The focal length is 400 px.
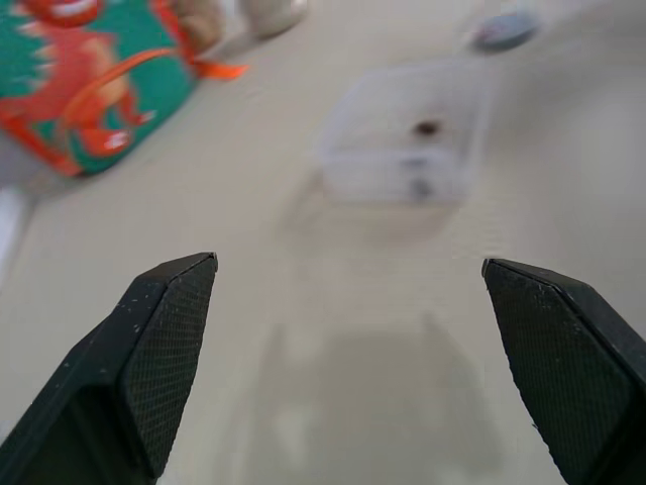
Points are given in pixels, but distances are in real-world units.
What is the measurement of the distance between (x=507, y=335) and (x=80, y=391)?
8.6cm

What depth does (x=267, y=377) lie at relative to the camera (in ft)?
0.75

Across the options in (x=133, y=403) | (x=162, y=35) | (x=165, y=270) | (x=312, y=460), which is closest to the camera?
(x=133, y=403)

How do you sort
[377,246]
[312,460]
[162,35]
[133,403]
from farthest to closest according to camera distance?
[162,35] > [377,246] > [312,460] > [133,403]

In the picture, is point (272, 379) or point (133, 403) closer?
point (133, 403)

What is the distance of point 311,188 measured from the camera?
33.5cm

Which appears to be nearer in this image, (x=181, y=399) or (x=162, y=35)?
(x=181, y=399)

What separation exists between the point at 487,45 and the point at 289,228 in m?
0.27

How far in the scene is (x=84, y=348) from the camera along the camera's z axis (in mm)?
62

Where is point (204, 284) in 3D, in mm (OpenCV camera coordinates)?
(-29, 10, 96)

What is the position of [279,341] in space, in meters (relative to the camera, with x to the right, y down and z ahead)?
(-0.027, 0.059, 0.243)

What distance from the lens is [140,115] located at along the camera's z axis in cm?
51.5

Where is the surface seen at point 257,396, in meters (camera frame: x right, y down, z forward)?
(-0.036, 0.086, 0.223)

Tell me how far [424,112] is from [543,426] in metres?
0.31

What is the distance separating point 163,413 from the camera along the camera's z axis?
0.07 meters

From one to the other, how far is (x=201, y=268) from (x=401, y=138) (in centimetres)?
27.0

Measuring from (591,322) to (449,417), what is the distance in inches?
4.87

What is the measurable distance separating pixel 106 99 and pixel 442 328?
0.48 m

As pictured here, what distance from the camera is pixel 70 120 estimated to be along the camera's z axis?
1.536ft

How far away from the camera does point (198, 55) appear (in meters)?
0.56

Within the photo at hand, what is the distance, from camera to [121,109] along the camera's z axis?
0.49 meters

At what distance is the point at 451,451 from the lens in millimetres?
163
